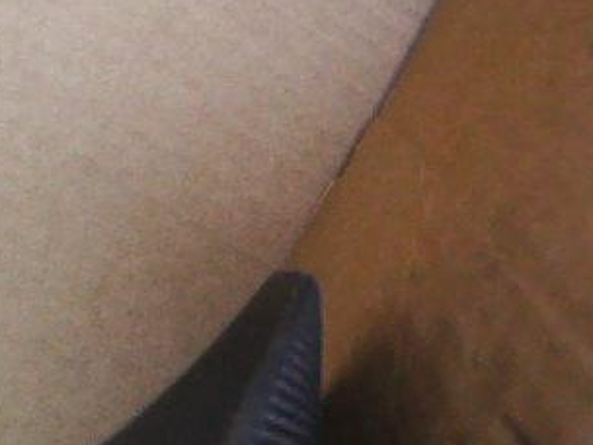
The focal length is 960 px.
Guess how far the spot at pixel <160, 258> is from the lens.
0.170 m
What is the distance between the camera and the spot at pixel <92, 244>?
0.170 m
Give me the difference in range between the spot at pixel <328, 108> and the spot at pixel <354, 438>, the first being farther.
0.049 m
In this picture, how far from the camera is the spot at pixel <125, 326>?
0.173 m
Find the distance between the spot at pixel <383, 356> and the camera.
0.115 m
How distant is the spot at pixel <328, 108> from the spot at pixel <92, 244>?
0.045 m
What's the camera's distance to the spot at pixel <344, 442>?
0.116 m
